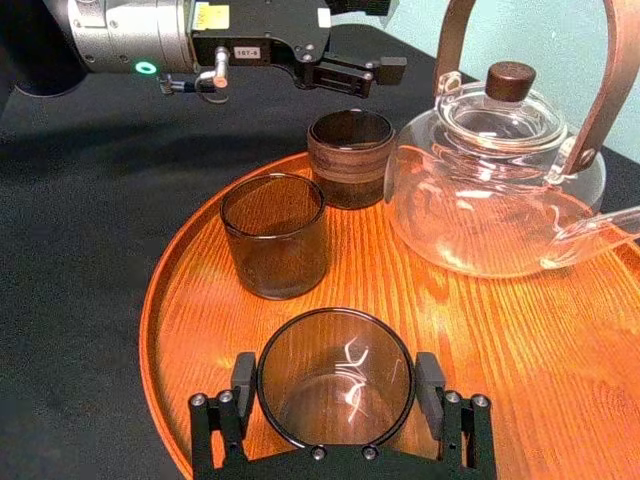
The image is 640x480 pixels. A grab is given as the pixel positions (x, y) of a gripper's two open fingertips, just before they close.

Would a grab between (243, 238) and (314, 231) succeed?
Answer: No

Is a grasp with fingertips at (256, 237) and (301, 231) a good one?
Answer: No

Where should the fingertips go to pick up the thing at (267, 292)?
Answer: [[213, 248], [342, 225]]

